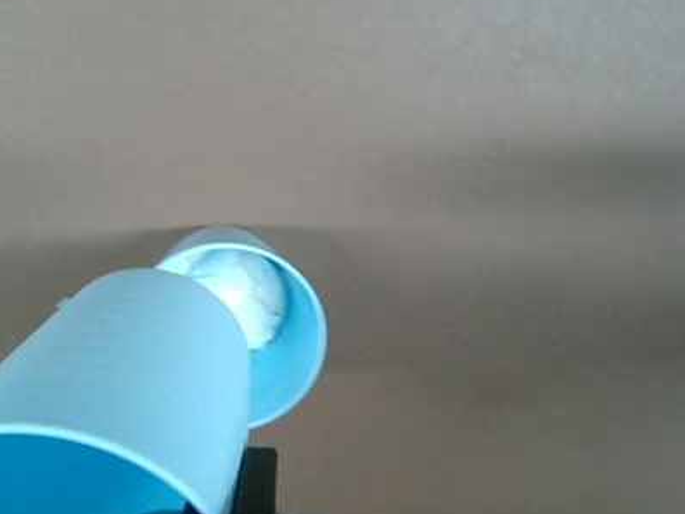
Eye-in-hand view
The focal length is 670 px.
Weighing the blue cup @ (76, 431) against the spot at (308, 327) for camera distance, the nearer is the blue cup @ (76, 431).
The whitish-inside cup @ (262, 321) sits 30.8 cm from the camera.
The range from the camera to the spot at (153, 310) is 15.8 cm.
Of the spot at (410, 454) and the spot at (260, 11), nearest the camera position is the spot at (260, 11).
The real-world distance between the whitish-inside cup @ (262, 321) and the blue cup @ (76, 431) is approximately 20.0 cm.
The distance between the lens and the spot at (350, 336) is 34.8 cm.
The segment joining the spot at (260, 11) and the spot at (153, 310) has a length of 18.8 cm.
